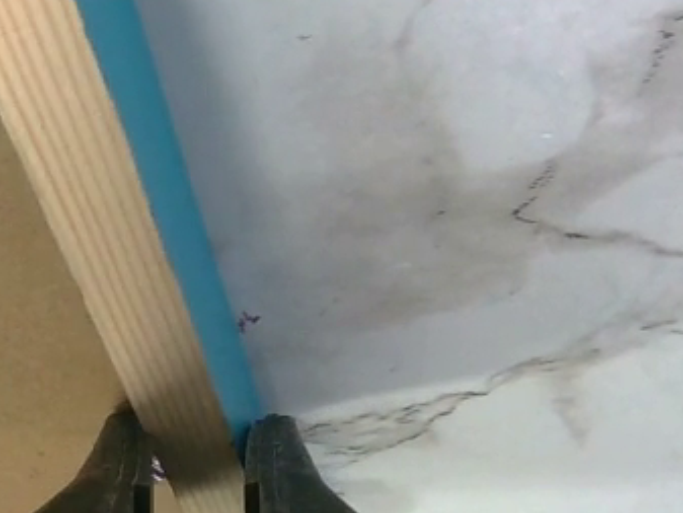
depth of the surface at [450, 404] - 15.4 centimeters
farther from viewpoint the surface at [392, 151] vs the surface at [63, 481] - the surface at [63, 481]
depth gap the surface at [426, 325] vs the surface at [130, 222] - 2.6 centimeters
